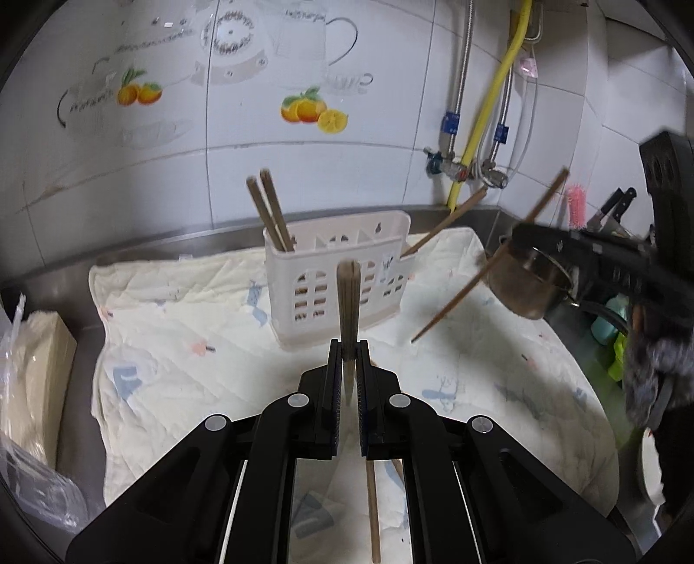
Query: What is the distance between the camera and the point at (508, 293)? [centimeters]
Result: approximately 43.4 centimeters
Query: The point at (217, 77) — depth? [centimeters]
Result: approximately 22.8 centimeters
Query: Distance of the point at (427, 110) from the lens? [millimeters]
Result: approximately 379 millimeters
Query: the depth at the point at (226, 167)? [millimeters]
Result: approximately 309 millimeters
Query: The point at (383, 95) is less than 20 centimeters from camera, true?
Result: no
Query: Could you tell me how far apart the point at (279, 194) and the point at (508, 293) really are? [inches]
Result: approximately 17.0 inches
